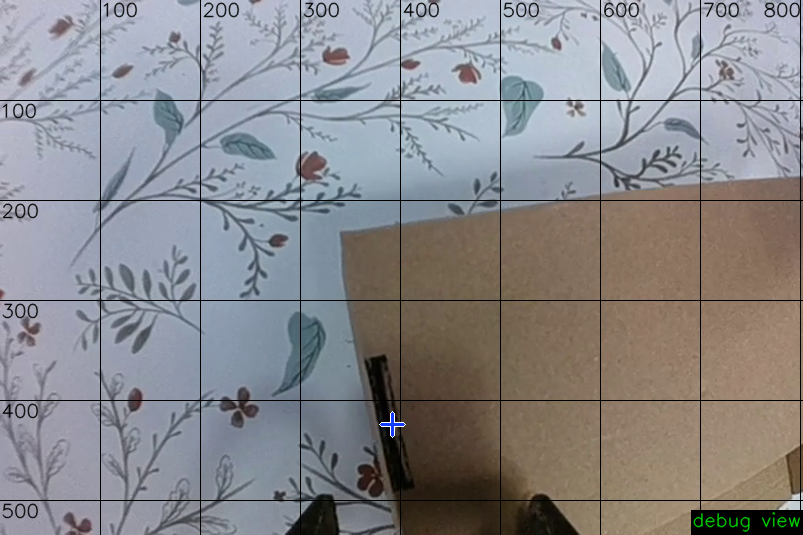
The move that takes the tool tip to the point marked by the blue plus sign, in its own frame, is 0.9 cm to the left, 1.8 cm up and 1.3 cm forward.
